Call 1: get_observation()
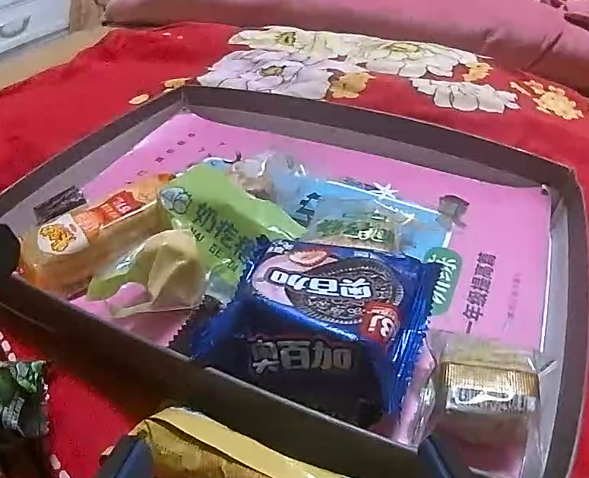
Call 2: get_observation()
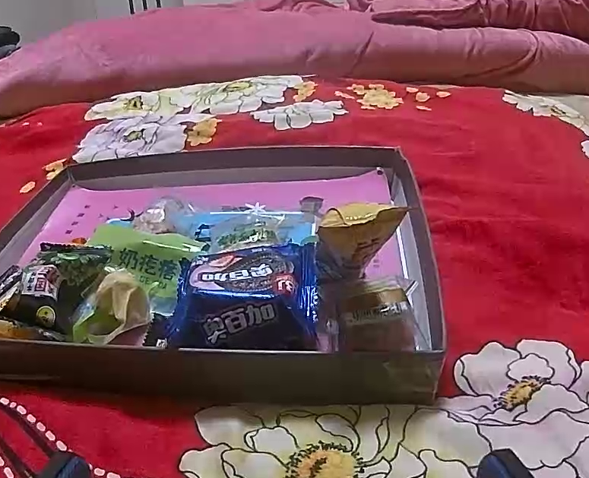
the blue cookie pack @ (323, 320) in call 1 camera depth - 0.136 m
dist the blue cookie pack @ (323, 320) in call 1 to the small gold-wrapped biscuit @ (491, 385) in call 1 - 0.059 m
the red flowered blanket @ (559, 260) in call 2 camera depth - 0.278 m
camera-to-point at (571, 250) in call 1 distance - 0.212 m
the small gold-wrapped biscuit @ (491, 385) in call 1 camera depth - 0.134 m
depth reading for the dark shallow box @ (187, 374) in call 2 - 0.201 m
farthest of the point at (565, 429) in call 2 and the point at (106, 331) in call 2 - the point at (106, 331) in call 2
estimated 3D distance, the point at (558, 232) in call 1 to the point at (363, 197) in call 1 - 0.116 m
